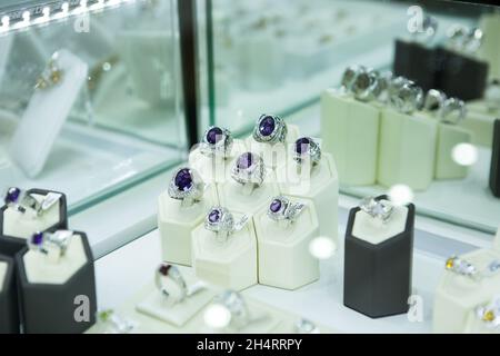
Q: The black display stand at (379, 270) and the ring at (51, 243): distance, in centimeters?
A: About 16.9 cm apart.
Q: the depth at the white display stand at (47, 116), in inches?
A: Depth: 33.9 in.
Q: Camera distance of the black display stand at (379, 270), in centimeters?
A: I'd estimate 70.1 cm.
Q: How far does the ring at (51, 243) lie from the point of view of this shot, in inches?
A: Its depth is about 27.0 in.
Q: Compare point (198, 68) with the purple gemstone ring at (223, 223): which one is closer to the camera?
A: The purple gemstone ring at (223, 223), by the look of it.
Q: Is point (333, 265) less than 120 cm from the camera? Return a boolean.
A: True
